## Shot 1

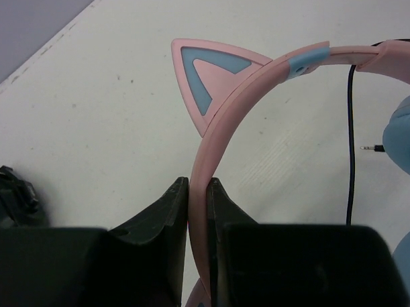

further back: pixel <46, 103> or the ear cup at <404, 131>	pixel <46, 103>
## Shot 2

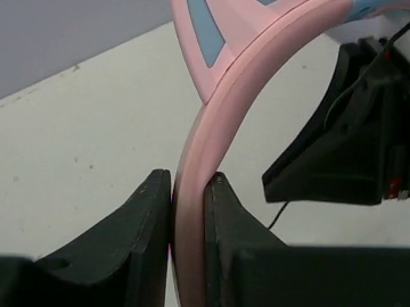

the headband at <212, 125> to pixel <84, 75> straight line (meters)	0.70
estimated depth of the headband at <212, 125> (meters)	0.12
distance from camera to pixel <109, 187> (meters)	0.65
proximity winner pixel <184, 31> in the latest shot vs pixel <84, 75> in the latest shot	pixel <184, 31> in the latest shot
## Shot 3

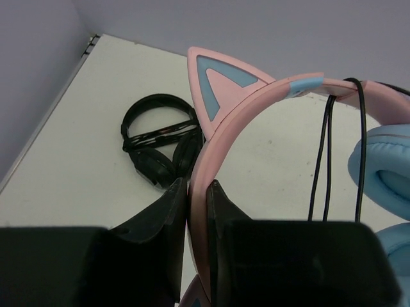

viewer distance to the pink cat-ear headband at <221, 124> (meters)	0.13
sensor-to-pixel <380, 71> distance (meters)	0.49
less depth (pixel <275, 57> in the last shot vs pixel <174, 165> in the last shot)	pixel <174, 165> in the last shot
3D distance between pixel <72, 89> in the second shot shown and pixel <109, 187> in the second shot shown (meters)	0.21
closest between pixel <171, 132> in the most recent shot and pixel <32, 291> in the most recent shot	pixel <32, 291> in the most recent shot
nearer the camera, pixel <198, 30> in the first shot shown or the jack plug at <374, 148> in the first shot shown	jack plug at <374, 148> in the first shot shown
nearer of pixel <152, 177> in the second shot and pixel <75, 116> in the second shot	pixel <152, 177> in the second shot
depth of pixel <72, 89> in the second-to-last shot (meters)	0.76
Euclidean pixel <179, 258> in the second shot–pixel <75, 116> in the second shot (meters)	0.63
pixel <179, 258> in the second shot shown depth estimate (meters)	0.13
